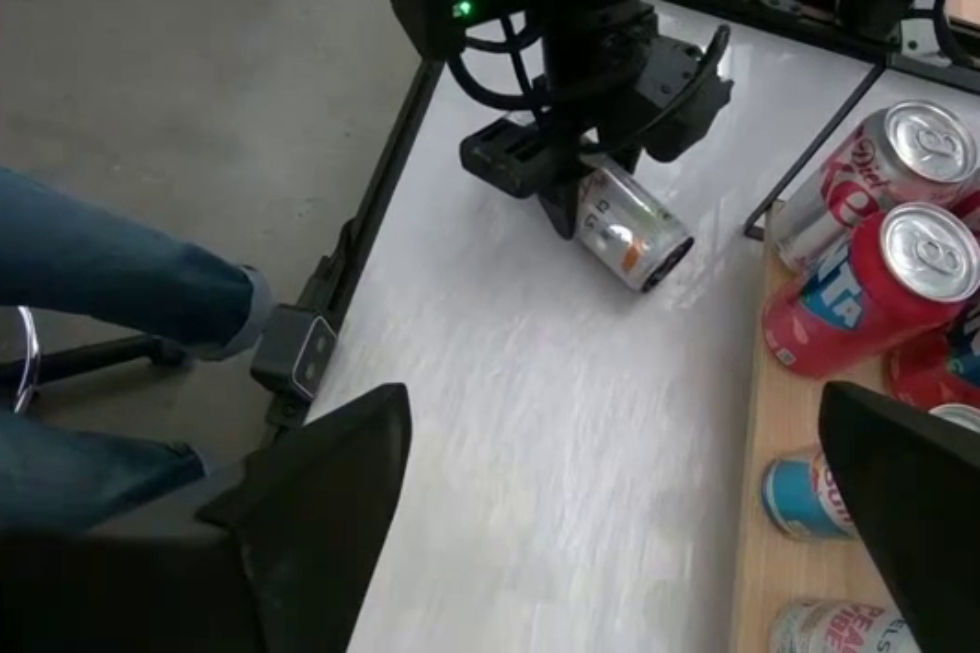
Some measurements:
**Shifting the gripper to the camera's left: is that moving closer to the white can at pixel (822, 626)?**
no

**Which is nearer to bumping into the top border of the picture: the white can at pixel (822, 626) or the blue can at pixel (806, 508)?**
the blue can

